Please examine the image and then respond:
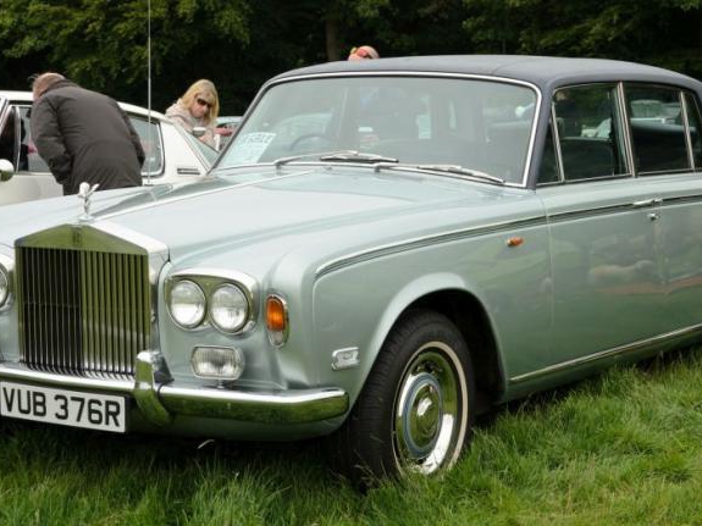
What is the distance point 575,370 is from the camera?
16.4 ft

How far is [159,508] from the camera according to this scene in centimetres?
389

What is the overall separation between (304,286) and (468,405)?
997mm

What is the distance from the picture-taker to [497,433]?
15.6 feet

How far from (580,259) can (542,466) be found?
3.05ft

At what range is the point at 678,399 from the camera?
5.24m

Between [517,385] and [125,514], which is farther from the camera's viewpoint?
[517,385]

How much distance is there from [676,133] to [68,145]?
3.45m

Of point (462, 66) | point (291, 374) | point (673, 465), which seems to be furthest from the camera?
point (462, 66)

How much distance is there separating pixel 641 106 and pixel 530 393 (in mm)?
1610

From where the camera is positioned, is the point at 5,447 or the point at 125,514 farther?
the point at 5,447

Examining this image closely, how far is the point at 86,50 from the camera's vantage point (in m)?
37.6

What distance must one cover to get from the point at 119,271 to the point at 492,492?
1.38m

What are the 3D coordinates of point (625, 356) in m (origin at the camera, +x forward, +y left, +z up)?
(5.31, -1.16, -0.40)

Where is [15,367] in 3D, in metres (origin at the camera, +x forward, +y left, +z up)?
(4.09, 1.08, -0.34)

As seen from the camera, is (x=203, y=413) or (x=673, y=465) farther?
(x=673, y=465)

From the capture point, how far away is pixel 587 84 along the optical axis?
17.6ft

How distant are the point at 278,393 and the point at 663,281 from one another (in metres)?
2.34

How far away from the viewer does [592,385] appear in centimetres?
549

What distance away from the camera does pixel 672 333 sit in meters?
5.56

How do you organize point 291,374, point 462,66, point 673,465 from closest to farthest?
point 291,374, point 673,465, point 462,66

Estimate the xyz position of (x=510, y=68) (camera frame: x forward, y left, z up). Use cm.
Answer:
(520, -66, 80)

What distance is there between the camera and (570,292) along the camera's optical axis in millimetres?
4834
